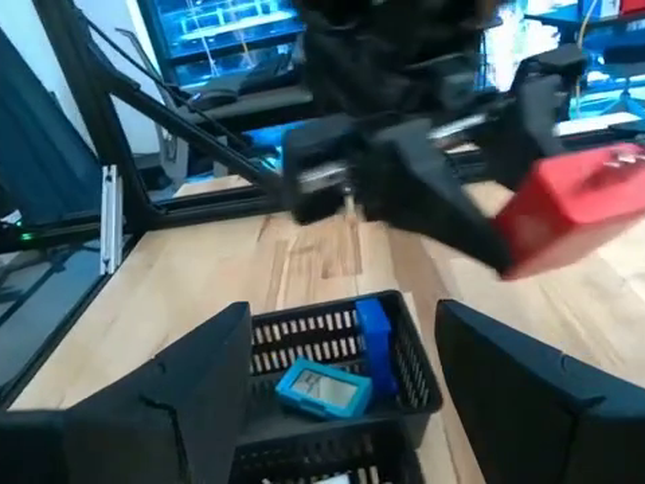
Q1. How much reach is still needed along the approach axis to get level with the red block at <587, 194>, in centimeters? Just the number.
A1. 5.2

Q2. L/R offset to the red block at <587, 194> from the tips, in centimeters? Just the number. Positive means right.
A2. 8.6

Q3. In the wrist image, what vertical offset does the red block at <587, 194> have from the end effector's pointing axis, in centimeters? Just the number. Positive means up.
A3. 1.8

